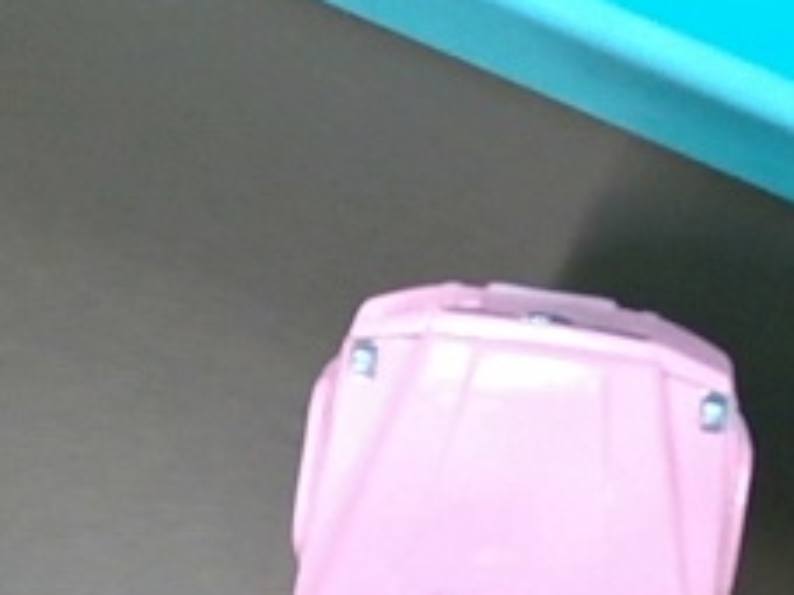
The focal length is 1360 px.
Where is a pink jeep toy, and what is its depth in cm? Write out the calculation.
Location: (519, 509)
Edges: (294, 513), (731, 572)
Apparent size = √((731 − 294)² + (572 − 513)²) = 441 px
Real size ≈ 4.7 cm
Distance from the camera = focal length × real size ÷ apparent size = 1360 × 4.7 ÷ 441 = 14.5 cm
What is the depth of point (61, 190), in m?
0.239
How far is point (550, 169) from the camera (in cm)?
23.4
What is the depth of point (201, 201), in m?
0.238
